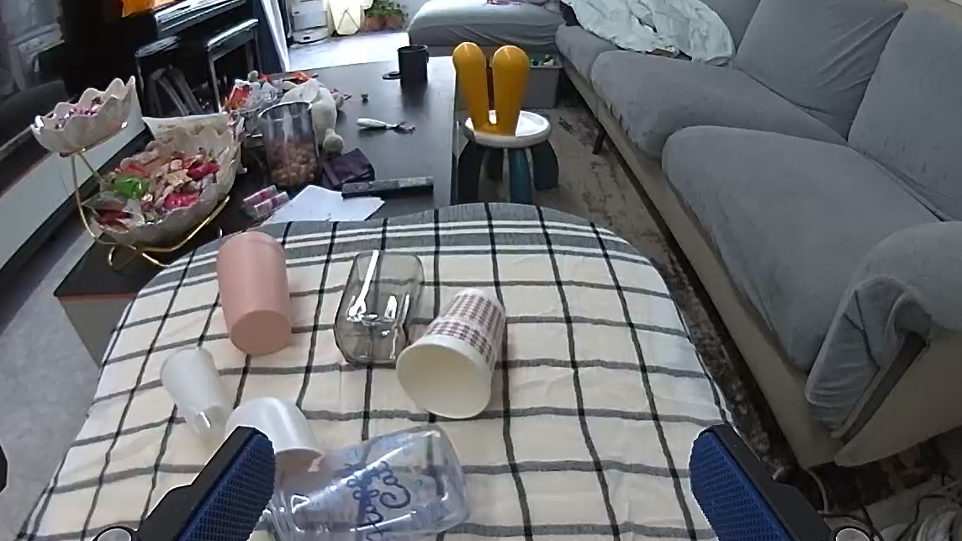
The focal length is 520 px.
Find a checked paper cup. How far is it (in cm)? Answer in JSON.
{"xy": [454, 351], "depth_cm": 36.0}
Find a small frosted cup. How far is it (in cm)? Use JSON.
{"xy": [195, 390], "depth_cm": 35.9}
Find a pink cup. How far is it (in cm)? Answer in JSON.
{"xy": [256, 296], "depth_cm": 42.5}
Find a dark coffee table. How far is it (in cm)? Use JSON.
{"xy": [419, 152], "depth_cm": 99.9}
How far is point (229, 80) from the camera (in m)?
2.699
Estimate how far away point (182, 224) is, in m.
0.668
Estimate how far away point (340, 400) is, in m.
0.408
